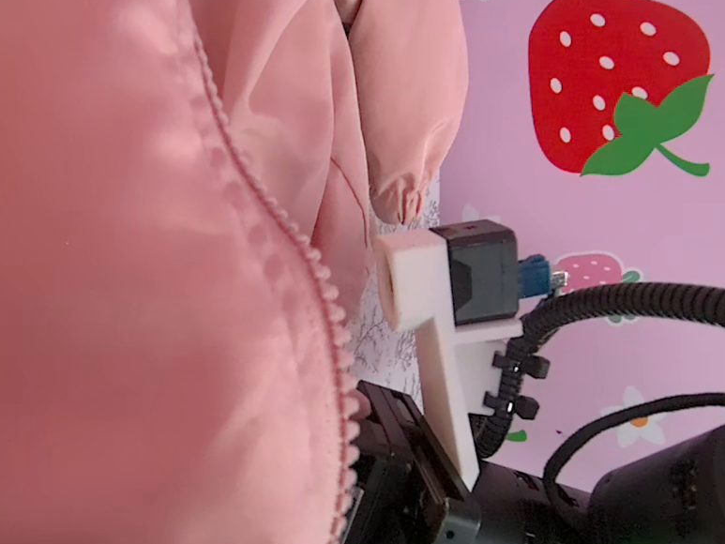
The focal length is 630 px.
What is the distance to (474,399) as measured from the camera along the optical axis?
239 millimetres

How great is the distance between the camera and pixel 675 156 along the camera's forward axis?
698mm

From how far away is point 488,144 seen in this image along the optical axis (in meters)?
0.757

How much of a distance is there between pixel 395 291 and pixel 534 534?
0.102 meters

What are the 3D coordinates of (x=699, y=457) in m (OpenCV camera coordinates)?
(0.101, 0.054, 0.209)

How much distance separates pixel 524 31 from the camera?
74.0 cm

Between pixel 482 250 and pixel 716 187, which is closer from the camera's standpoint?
pixel 482 250

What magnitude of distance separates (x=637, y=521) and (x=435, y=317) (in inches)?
3.59

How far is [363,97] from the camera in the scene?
14.91 inches

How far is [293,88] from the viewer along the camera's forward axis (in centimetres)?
27.1

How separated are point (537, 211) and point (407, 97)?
399 millimetres

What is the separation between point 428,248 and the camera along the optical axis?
0.208 meters

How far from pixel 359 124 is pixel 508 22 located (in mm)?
442

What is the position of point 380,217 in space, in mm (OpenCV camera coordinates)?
(7, -30, 399)

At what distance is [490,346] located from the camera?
0.234m

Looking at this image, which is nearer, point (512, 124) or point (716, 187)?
point (716, 187)
